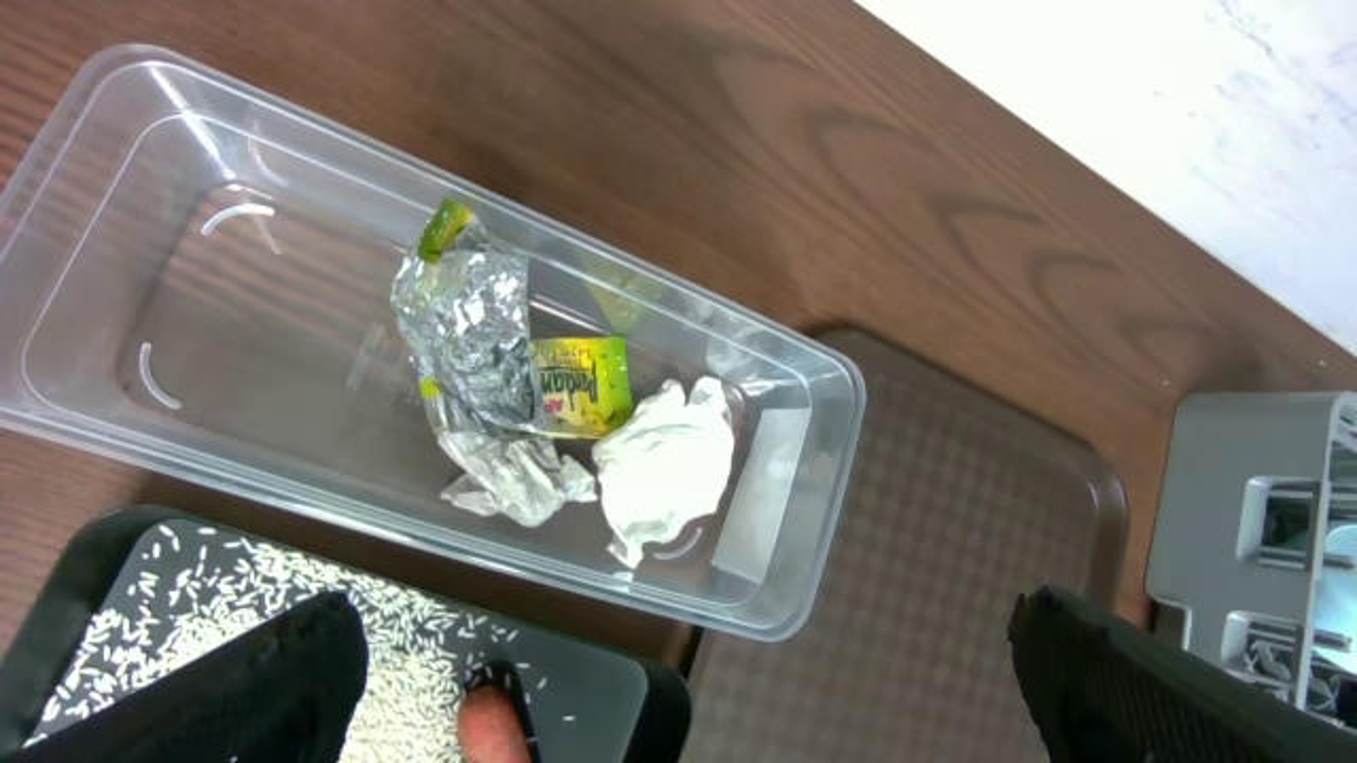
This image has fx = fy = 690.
If the photo is rotated 90 degrees clockwise, which ends up farther left: the silver foil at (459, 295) or the white tissue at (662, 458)?
=> The white tissue.
Would turning the camera left reduce the error in centring the silver foil?
=> Yes.
Is it true that the silver foil is anywhere but the right half of the image?
=> Yes.
